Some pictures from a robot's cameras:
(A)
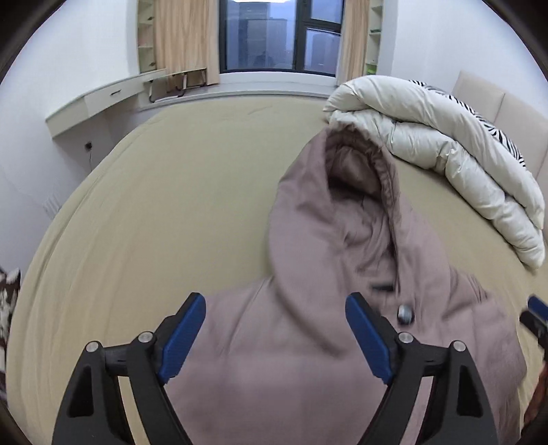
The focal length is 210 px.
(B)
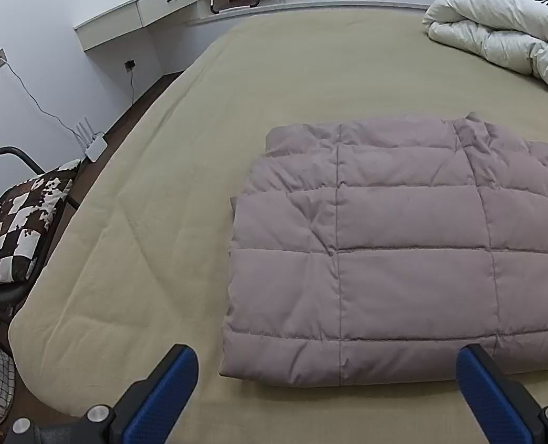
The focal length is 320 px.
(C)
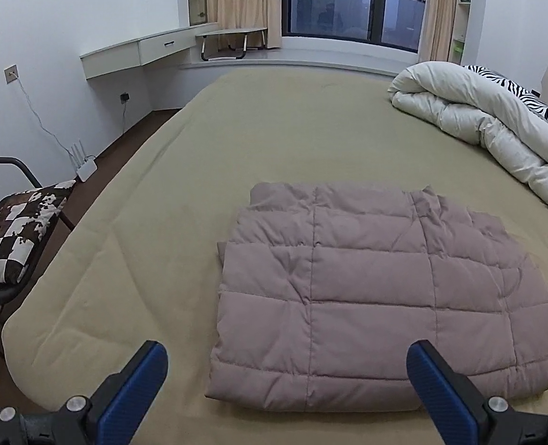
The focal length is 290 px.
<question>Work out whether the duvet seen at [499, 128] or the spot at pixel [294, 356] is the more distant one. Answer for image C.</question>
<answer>the duvet seen at [499, 128]</answer>
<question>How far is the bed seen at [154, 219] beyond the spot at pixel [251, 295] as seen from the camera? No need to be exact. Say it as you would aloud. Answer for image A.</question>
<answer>five inches</answer>
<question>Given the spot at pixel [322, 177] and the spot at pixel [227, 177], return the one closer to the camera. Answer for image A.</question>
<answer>the spot at pixel [322, 177]</answer>
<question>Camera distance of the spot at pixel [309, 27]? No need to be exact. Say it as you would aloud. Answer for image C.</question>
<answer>one hundred seven inches</answer>
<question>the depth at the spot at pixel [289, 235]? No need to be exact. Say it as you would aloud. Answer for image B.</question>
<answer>thirteen inches</answer>
